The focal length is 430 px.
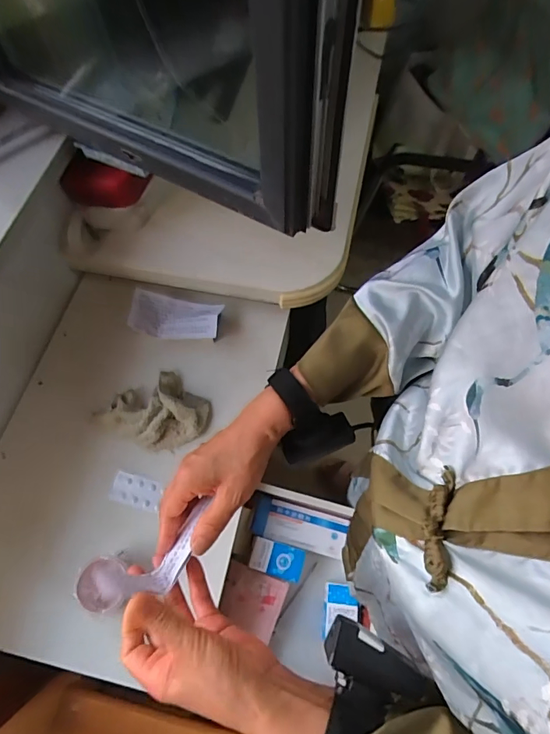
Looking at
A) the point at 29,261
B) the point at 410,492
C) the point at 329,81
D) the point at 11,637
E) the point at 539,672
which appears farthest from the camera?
the point at 29,261

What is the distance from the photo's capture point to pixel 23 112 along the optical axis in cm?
64.5

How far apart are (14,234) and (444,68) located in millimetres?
1129

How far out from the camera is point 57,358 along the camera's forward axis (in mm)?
751

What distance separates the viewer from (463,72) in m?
1.135

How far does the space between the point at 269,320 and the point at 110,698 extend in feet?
1.927

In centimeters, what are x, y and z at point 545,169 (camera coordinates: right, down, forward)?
(19.1, -13.9, 30.5)

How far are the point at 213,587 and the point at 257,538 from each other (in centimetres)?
9.3

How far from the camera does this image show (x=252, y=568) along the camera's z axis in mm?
641

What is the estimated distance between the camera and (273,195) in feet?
1.544

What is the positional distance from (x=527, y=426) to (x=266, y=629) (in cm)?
51.8

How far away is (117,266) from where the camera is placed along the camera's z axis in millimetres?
735

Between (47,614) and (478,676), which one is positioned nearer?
(478,676)

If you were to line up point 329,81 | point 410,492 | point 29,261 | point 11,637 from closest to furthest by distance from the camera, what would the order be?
1. point 410,492
2. point 329,81
3. point 11,637
4. point 29,261

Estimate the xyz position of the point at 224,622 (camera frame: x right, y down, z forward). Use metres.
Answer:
(-0.042, 0.215, 0.366)

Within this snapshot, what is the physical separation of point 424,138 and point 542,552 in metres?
1.228

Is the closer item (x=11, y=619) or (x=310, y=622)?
(x=11, y=619)

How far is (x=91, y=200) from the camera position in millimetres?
709

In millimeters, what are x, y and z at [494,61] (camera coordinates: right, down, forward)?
(570, -793, 1127)

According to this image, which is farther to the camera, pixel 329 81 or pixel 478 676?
pixel 329 81

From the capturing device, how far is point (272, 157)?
43.0 centimetres

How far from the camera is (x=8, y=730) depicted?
0.489 meters

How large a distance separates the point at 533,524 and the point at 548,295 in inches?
5.23
